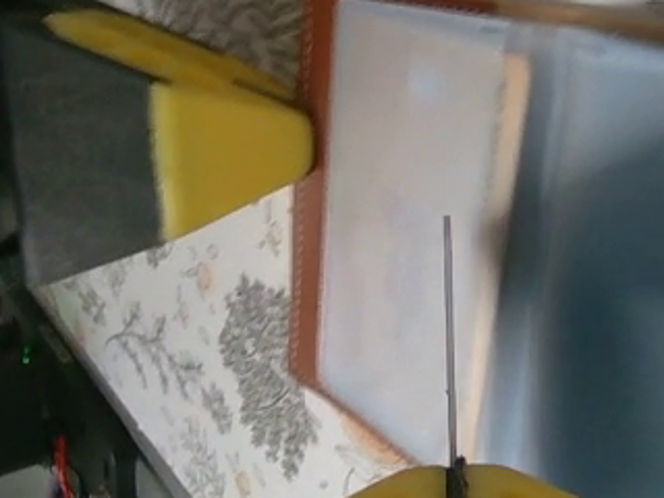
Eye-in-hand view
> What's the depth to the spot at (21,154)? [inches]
7.1 inches.
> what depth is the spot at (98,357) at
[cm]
40.8 centimetres.
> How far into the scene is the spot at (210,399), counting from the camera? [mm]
300 millimetres.
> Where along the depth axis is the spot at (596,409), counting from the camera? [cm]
13.9 centimetres.
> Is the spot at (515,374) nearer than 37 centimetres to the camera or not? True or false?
True.
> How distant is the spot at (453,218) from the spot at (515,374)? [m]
0.032 metres.
